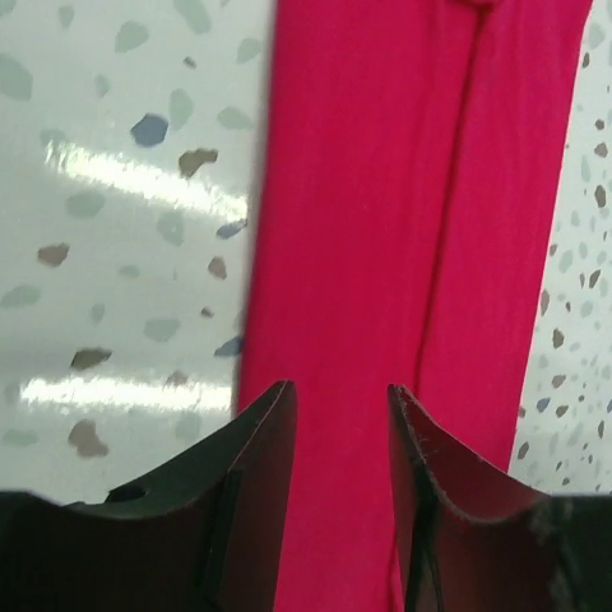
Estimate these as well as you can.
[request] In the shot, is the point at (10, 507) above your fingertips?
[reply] No.
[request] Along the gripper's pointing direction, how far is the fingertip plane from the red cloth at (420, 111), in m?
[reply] 0.194 m.
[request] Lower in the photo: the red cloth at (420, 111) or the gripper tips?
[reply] The gripper tips.
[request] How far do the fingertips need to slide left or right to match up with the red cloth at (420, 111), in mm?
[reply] Right: 40 mm.
